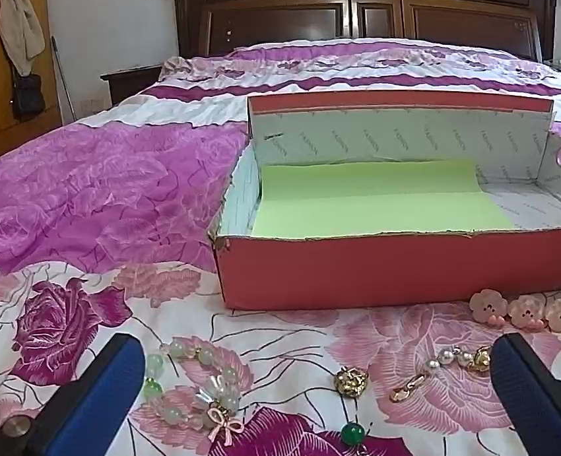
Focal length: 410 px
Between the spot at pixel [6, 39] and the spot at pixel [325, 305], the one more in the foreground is the spot at pixel [325, 305].
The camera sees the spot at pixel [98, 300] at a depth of 0.217 m.
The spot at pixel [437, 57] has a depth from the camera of 1.264 m.
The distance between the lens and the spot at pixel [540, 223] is 0.265 m.
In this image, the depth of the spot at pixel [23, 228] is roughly 0.312 m.
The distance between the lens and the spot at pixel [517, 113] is 0.295 m.
